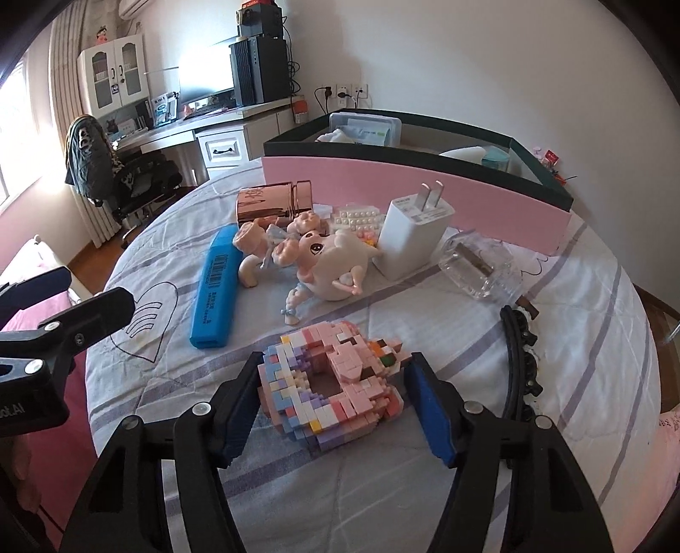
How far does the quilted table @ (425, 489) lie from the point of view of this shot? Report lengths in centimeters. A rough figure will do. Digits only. 8
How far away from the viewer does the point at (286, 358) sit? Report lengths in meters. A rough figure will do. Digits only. 0.10
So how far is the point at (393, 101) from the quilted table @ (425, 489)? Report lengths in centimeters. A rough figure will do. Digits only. 145
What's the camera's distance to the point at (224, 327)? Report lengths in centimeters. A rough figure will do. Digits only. 13
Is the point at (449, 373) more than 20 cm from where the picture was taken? No
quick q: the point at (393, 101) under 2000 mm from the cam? Yes
